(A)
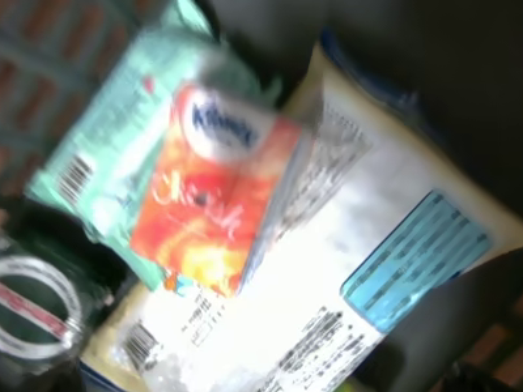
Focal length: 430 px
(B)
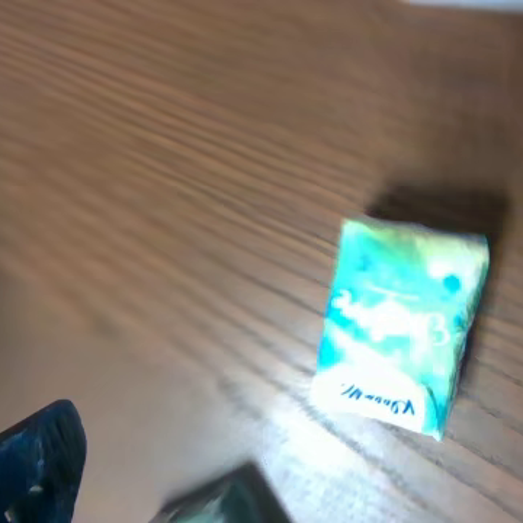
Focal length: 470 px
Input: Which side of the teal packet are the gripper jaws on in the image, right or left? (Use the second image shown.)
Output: left
